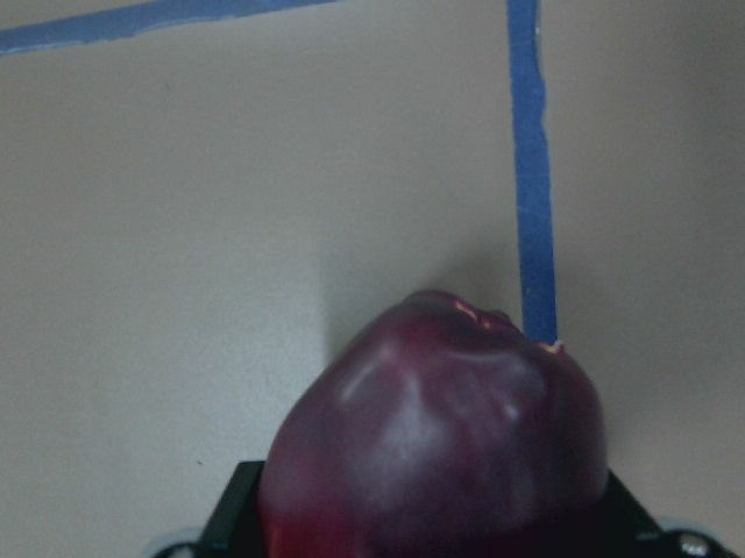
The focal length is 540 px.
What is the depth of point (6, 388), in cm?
20.1
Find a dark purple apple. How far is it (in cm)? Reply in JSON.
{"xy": [446, 438], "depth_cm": 13.9}
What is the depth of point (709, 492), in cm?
16.3
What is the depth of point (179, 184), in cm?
18.3
